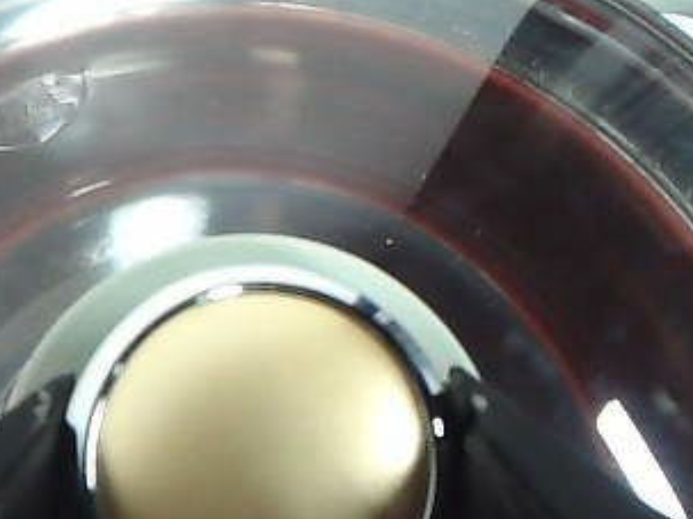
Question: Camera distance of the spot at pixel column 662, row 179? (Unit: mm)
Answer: Estimated at 215 mm.

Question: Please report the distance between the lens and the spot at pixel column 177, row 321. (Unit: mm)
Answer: Depth: 114 mm.

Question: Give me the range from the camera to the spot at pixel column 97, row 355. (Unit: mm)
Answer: It's about 115 mm away.

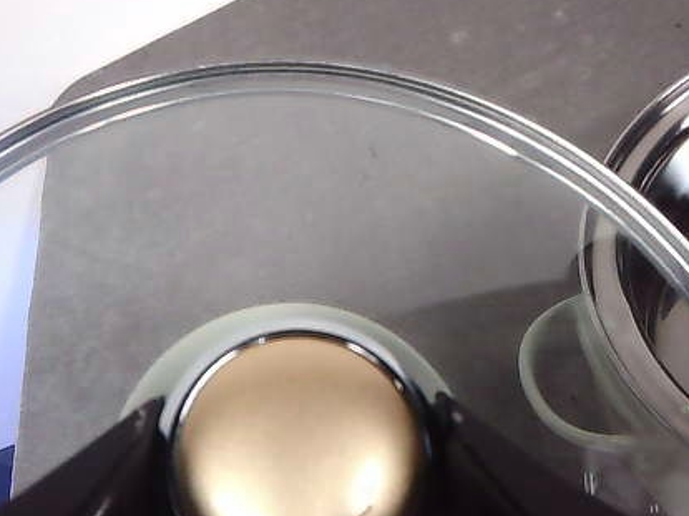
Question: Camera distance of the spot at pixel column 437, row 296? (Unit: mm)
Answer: Estimated at 526 mm.

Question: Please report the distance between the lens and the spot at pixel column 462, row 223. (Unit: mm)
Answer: Depth: 553 mm.

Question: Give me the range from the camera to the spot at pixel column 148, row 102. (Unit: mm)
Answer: It's about 177 mm away.

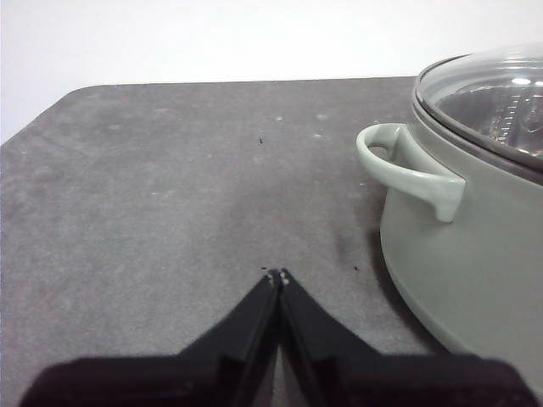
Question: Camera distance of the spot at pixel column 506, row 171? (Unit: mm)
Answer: Estimated at 162 mm.

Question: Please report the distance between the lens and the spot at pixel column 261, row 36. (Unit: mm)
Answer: Depth: 719 mm.

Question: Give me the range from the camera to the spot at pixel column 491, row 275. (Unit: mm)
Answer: It's about 179 mm away.

